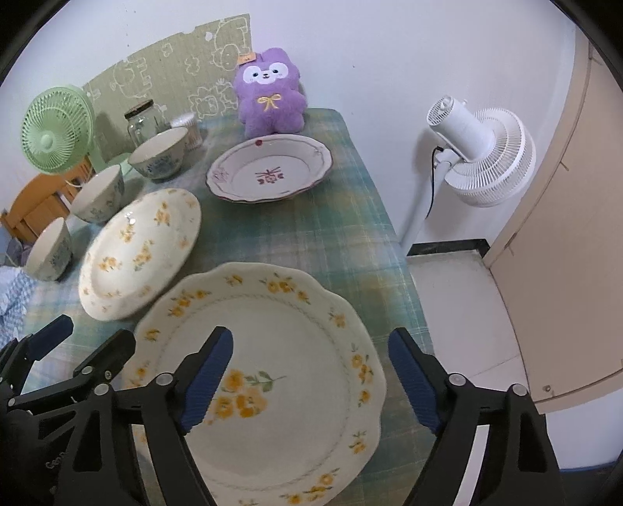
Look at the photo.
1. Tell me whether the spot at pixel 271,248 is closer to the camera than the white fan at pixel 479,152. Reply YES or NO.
YES
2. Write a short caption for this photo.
Floral dishes on a covered table
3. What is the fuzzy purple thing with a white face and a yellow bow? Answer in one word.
Plushie
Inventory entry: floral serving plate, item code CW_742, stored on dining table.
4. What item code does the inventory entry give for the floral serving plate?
The item code is CW_742.
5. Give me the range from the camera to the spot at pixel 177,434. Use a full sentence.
The spot at pixel 177,434 lies at roughly 48 millimetres from the camera.
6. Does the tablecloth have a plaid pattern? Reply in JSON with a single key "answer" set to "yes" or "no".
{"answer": "yes"}
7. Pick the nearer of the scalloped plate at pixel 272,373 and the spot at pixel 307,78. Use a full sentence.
Comparing how far the scalloped plate at pixel 272,373 and the spot at pixel 307,78 are from the camera, the nearer is the scalloped plate at pixel 272,373.
